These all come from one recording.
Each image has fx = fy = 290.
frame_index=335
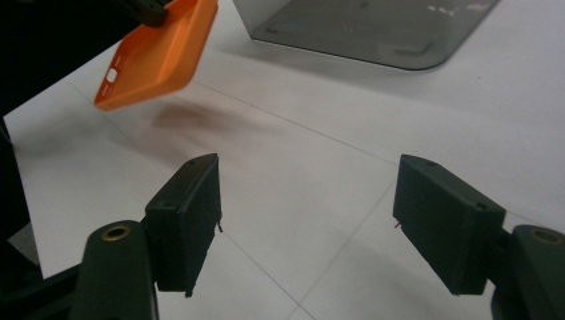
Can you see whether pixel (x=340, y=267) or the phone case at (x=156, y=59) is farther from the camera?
phone case at (x=156, y=59)
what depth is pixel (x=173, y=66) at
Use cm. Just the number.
16.4
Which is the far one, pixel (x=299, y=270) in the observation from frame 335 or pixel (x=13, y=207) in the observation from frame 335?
pixel (x=13, y=207) in the observation from frame 335
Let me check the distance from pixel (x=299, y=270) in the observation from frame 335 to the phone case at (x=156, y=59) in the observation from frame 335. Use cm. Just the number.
18.0
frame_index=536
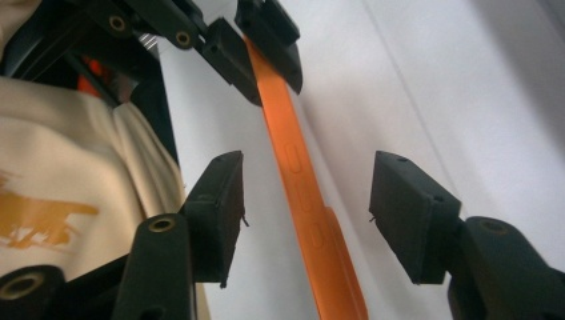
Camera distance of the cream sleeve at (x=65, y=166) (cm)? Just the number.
32.9
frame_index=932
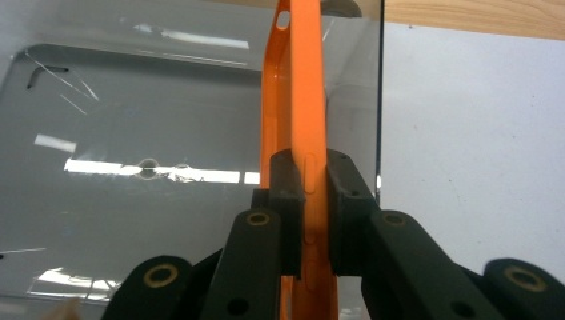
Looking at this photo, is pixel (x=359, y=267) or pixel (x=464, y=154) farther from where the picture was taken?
pixel (x=464, y=154)
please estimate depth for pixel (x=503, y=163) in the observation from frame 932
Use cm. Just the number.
20.8
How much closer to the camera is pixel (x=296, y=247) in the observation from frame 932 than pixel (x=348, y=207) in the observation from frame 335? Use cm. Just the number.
8.7
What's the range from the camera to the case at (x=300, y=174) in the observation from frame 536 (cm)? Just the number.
10.7
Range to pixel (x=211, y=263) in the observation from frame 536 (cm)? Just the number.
7.7
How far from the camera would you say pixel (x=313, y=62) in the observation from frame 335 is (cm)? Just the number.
26.4
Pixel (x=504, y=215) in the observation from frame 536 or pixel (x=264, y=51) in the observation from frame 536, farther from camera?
pixel (x=504, y=215) in the observation from frame 536
